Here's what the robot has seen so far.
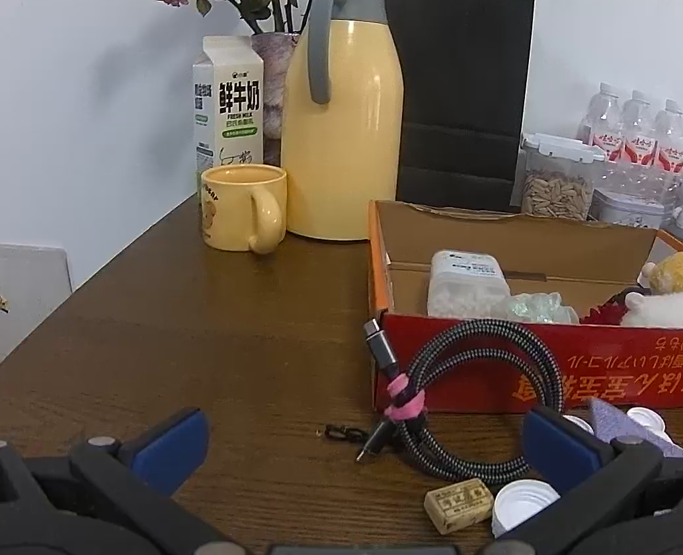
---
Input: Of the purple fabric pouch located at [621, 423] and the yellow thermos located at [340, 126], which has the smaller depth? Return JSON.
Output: {"value": "purple fabric pouch"}
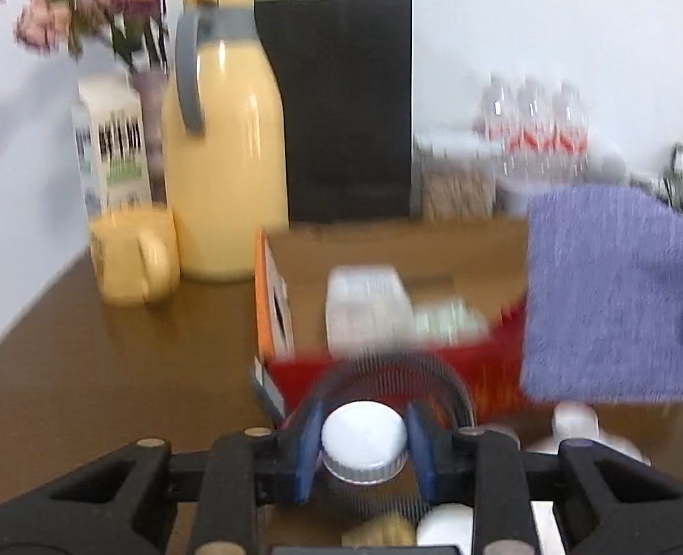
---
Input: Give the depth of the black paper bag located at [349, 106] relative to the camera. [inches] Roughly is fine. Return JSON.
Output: {"value_in": 24}
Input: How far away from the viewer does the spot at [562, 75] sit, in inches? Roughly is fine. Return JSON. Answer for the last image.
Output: {"value_in": 29}
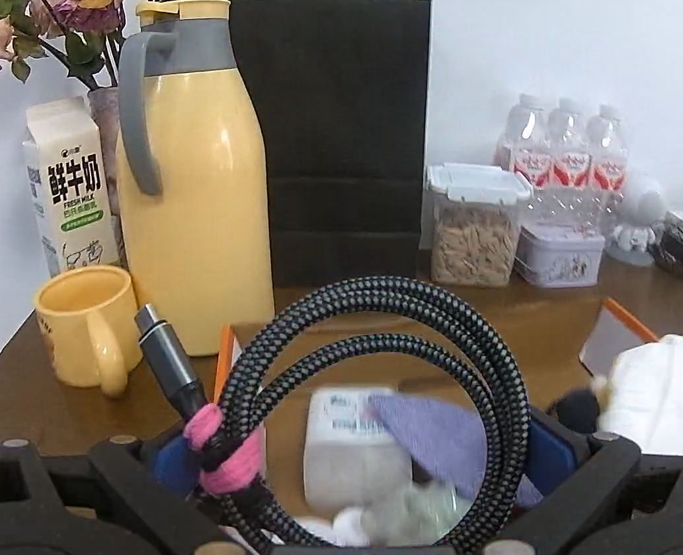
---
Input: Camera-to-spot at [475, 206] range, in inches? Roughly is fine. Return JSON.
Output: {"value_in": 21}
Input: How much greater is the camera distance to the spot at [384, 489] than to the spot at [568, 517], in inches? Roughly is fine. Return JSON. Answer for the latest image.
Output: {"value_in": 8}
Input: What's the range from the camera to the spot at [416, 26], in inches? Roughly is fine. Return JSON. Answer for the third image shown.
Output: {"value_in": 18}
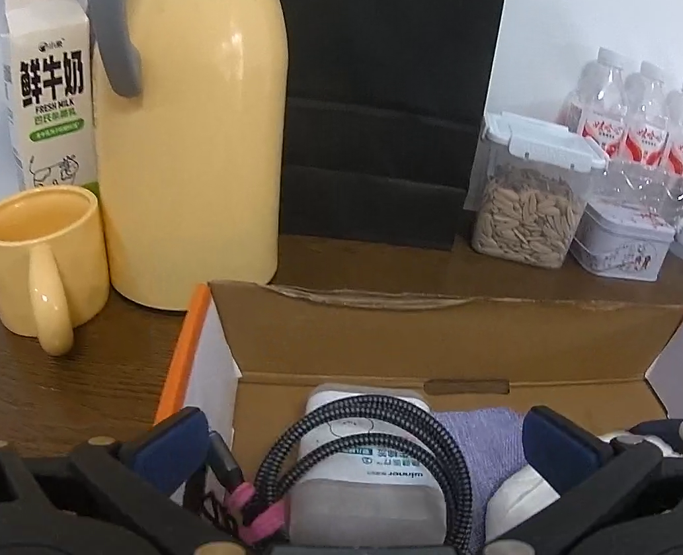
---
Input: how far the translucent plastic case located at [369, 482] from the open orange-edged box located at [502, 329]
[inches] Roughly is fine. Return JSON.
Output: {"value_in": 5}
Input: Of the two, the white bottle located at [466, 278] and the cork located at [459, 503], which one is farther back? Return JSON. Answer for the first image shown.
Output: {"value": "white bottle"}
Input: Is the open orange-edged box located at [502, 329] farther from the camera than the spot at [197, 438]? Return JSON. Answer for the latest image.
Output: {"value": true}
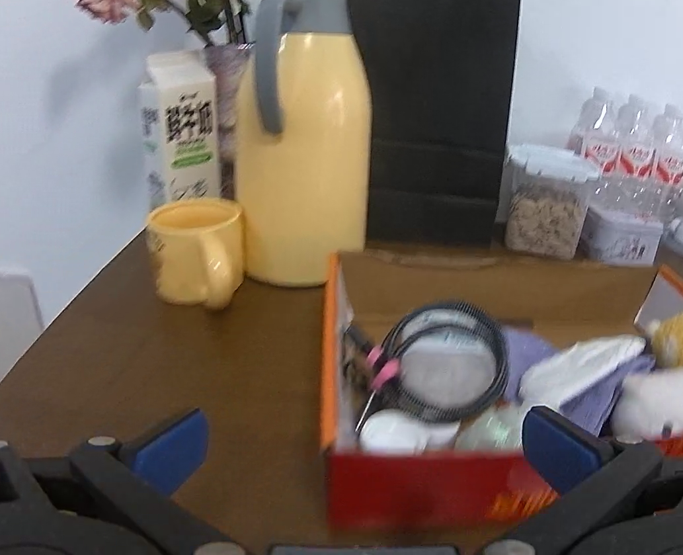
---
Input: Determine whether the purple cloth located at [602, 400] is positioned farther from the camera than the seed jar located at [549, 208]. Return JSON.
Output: {"value": false}
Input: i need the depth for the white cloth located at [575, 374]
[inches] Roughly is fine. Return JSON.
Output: {"value_in": 12}
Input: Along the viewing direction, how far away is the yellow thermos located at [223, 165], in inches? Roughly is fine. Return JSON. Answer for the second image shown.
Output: {"value_in": 19}
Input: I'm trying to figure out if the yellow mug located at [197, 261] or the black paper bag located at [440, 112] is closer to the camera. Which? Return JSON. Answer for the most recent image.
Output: {"value": "yellow mug"}
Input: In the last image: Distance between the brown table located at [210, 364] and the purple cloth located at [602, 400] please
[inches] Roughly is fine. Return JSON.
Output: {"value_in": 12}
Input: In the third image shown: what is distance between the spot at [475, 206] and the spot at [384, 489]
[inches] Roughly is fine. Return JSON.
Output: {"value_in": 14}
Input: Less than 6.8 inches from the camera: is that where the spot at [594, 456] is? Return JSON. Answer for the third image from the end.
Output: {"value": true}
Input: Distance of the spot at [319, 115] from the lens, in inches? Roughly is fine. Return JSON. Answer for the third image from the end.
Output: {"value_in": 20}
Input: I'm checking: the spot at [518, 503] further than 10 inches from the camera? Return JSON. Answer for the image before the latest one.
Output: {"value": false}
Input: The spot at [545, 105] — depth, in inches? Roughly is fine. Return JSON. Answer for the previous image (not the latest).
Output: {"value_in": 20}
